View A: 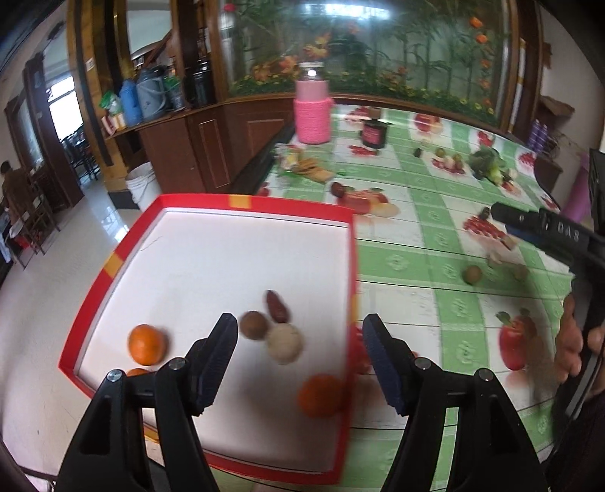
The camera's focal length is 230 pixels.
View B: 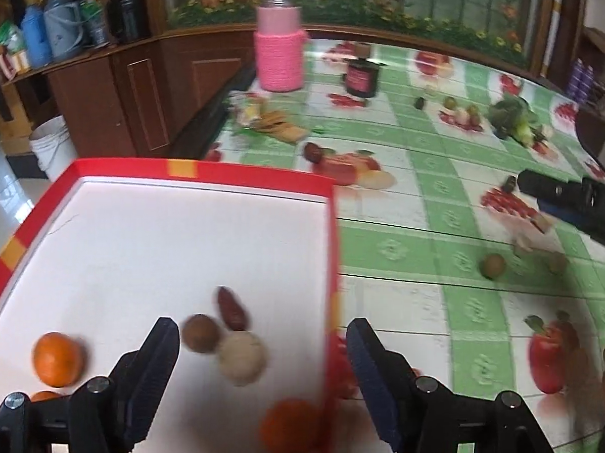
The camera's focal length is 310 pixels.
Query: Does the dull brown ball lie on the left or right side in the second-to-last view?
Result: Right.
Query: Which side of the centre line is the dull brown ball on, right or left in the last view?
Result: Right.
